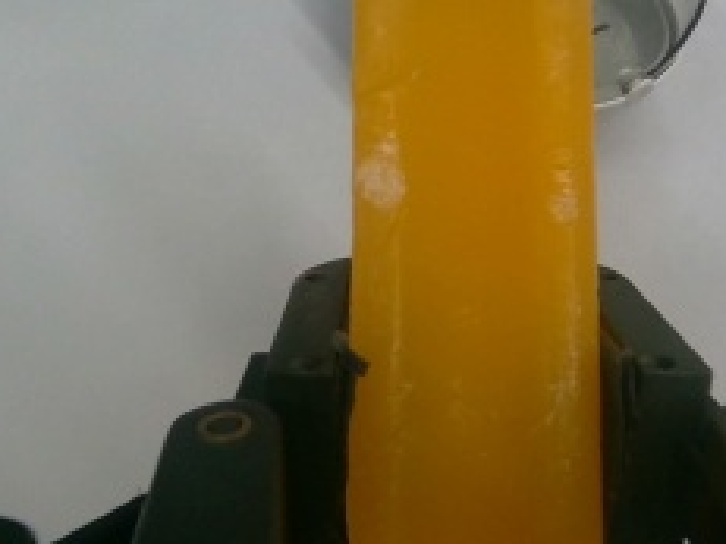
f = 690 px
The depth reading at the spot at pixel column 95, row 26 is 26.4 centimetres.
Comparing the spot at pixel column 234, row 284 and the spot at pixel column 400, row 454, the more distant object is the spot at pixel column 234, row 284.
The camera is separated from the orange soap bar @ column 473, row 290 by 8.1 centimetres.
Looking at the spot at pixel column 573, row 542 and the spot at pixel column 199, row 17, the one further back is the spot at pixel column 199, row 17.
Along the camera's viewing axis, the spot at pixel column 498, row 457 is 7.8 centimetres out.
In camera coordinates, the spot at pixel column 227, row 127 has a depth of 25.2 centimetres.
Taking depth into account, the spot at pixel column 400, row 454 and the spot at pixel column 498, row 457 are 1.1 centimetres apart.
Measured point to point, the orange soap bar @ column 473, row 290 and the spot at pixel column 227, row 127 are 19.1 centimetres apart.
